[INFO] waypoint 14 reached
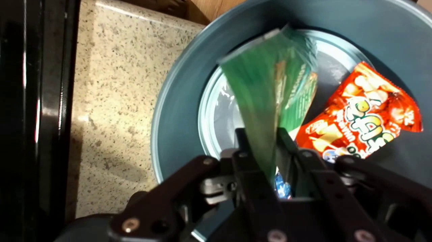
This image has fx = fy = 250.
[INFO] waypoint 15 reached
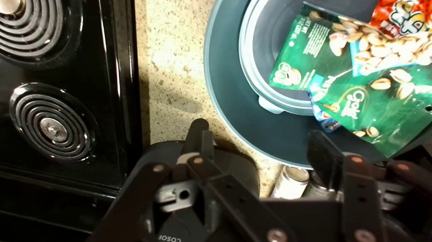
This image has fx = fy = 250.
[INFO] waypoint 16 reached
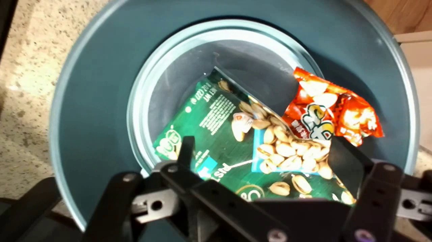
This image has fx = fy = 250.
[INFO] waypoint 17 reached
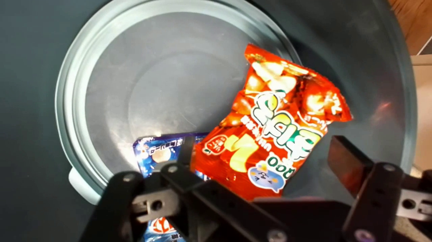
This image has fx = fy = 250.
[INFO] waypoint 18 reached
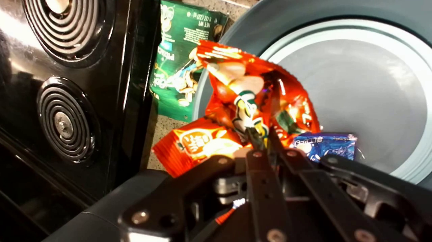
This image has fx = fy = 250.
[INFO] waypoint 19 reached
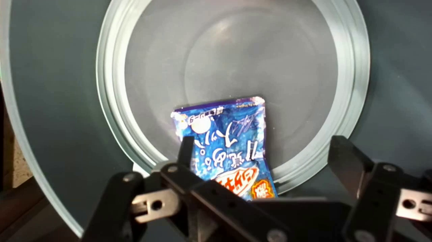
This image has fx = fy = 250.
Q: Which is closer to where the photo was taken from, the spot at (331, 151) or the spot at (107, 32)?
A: spot at (331, 151)
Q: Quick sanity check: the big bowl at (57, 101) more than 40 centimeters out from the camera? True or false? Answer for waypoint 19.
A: False
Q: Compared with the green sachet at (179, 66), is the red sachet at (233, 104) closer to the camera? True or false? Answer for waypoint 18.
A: True
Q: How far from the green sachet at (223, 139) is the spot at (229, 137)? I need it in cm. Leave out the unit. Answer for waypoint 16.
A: 0.6
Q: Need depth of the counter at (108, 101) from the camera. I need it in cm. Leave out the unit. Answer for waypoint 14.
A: 34.8
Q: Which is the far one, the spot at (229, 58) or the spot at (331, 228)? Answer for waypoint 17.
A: spot at (229, 58)
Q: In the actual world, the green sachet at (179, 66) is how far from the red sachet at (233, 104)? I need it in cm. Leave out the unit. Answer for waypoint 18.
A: 20.7
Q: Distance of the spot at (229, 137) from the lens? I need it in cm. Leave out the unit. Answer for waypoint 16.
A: 22.3
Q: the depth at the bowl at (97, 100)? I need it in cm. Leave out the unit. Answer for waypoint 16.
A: 22.5
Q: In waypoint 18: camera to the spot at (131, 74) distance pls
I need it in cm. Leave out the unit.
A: 38.4
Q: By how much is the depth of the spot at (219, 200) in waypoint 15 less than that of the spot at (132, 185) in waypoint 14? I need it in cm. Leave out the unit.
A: 30.8
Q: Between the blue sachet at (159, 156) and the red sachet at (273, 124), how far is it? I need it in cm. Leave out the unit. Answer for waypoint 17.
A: 10.9
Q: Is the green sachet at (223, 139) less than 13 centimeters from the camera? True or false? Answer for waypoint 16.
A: False
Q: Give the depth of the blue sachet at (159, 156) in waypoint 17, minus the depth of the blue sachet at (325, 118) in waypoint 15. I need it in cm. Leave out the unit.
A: -13.8
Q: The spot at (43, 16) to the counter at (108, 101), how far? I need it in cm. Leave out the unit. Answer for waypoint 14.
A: 12.3
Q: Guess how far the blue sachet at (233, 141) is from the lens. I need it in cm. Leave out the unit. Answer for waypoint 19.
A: 21.1
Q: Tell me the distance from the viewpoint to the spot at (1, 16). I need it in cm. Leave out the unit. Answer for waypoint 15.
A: 36.9
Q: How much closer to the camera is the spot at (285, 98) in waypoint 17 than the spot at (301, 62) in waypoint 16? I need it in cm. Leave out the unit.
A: 5.2
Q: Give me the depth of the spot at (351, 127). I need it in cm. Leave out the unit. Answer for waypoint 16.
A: 21.9
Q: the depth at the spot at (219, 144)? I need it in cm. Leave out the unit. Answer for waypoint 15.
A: 50.3
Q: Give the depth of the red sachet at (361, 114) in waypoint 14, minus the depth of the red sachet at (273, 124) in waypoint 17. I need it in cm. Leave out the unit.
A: 6.8
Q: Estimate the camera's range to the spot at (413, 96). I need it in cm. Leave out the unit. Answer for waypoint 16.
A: 18.8
